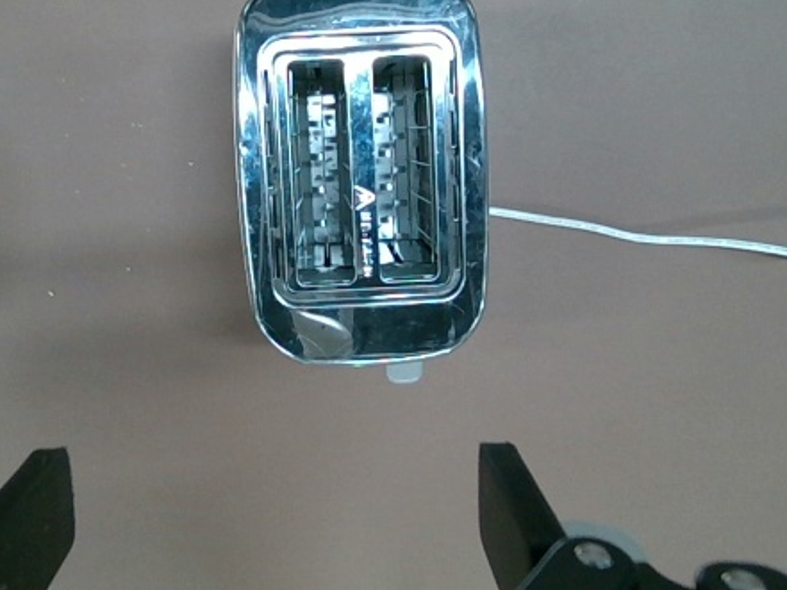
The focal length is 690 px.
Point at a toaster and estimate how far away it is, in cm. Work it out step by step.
Position in the image: (359, 159)
Edges: (238, 173), (487, 157)
Span in pixels = sqrt((487 - 238)^2 + (173 - 157)^2) = 250 px
True span: about 15.5 cm
Depth = focal length * true span / span in pixels = 690 * 15.5 / 250 = 42.8 cm
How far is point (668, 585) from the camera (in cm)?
10.5
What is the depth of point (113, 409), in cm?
62.4
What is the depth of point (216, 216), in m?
0.61
